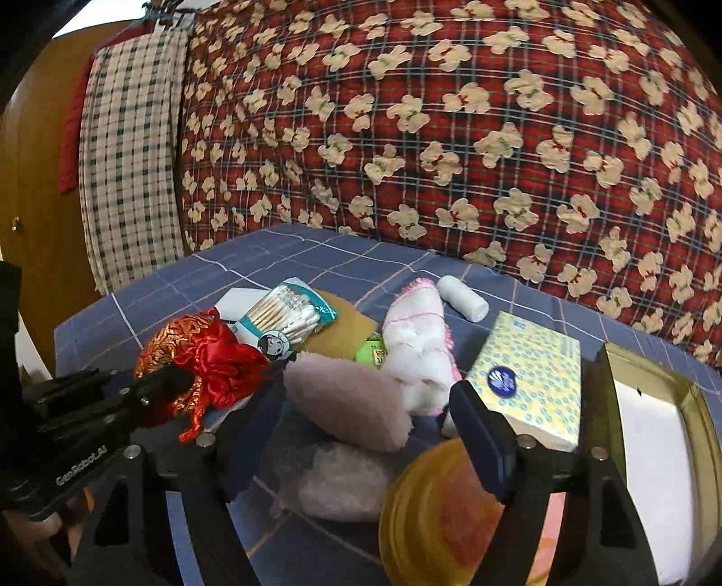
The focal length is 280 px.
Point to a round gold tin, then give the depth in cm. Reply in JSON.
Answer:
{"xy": [433, 519], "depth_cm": 9.2}

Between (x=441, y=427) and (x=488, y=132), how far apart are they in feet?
1.356

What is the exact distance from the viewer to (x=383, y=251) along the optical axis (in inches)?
19.51

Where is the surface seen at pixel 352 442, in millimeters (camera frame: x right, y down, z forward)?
(-7, 79, 152)

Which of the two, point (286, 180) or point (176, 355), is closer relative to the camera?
point (176, 355)

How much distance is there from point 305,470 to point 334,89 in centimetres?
58.3

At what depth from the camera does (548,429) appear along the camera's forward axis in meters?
0.131

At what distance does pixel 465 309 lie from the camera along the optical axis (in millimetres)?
325

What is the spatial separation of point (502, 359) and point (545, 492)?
0.490 ft

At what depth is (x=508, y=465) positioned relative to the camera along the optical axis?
60 millimetres

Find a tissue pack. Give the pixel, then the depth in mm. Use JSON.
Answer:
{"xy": [533, 379], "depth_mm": 165}

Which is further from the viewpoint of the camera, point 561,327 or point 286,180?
point 286,180

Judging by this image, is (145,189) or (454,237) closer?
(454,237)

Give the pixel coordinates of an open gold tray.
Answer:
[704, 424]

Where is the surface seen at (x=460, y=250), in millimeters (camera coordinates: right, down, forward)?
(173, -109, 473)

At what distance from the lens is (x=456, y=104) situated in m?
0.330

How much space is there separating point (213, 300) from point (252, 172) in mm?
500

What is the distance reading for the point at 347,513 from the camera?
114mm

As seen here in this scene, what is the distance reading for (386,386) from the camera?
0.146 meters

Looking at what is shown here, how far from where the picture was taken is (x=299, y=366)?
15.8 cm
